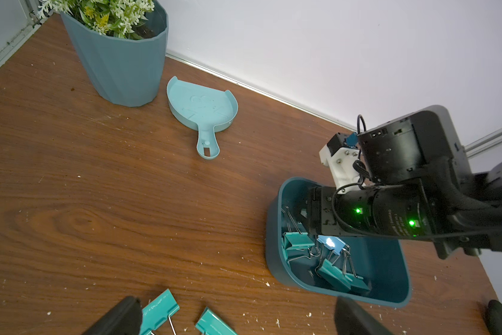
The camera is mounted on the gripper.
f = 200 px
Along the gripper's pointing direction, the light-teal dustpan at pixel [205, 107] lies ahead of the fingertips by 15.0 inches.
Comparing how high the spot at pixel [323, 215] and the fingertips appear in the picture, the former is higher.
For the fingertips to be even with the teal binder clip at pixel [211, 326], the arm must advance 3.5 inches.
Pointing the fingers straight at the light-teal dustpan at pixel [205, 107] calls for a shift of 2.4 inches to the left and 1.1 inches up.
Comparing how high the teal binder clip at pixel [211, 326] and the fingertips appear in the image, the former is lower.
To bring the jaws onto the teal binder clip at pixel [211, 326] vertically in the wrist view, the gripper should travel 7.1 inches down.
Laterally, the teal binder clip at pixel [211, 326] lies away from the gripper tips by 1.2 inches to the left.
